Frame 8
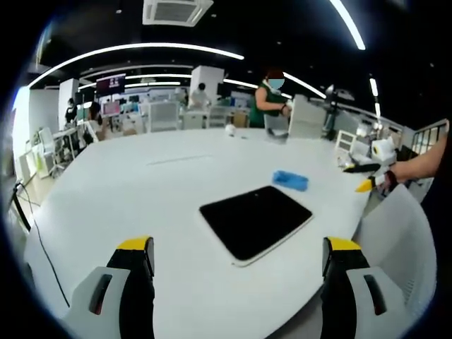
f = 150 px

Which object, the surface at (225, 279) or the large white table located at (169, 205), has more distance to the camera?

The large white table located at (169, 205).

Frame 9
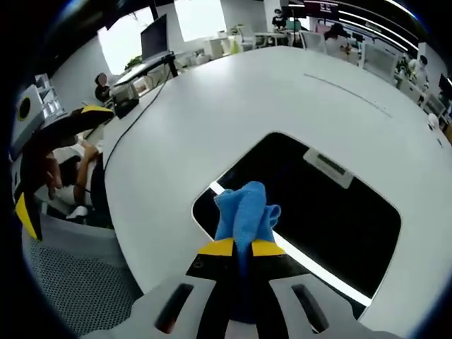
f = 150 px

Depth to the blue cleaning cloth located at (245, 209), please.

111 millimetres.

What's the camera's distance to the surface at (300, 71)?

362 millimetres.

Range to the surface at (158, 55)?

501 millimetres.

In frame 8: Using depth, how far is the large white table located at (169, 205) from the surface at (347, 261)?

331 millimetres.

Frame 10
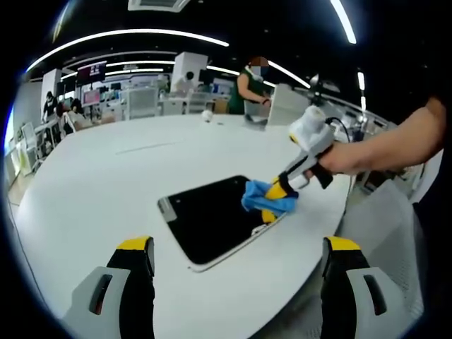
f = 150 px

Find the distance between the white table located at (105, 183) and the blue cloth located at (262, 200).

373 millimetres.

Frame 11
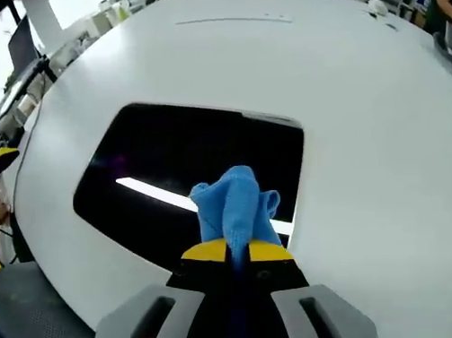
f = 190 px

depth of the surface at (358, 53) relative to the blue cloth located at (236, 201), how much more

114 millimetres.

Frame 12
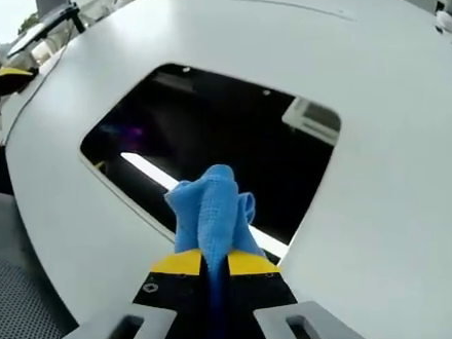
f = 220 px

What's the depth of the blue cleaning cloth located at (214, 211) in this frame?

110 millimetres.

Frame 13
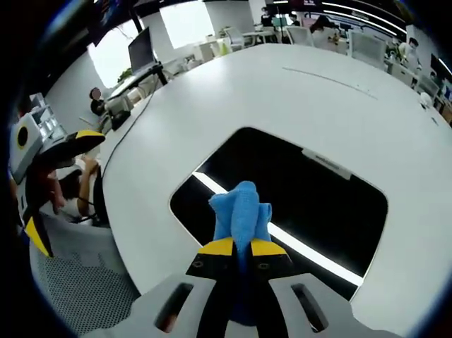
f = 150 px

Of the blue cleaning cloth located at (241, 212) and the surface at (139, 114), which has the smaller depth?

The blue cleaning cloth located at (241, 212).

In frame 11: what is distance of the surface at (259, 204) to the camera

116 millimetres.

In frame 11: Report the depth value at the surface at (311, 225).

131 millimetres.

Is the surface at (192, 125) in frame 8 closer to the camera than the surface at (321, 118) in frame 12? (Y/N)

N.

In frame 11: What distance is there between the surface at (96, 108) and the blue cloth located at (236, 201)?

288 millimetres.

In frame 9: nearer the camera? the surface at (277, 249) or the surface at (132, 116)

The surface at (277, 249).

